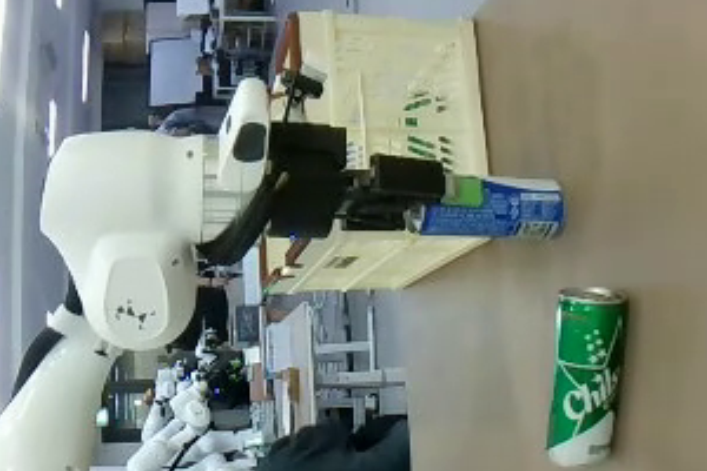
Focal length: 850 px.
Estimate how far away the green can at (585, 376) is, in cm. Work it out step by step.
Actual size ≈ 4.9 cm
Endpoints: (555, 374), (618, 380)
Size in the image = sqrt((618 - 555)^2 + (380 - 374)^2) = 63 px
Distance from the camera = focal length * actual size / size in the image = 850 * 4.9 / 63 = 66.1 cm
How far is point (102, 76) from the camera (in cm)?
511.0
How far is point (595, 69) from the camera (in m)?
0.646
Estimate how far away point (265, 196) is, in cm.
62.4
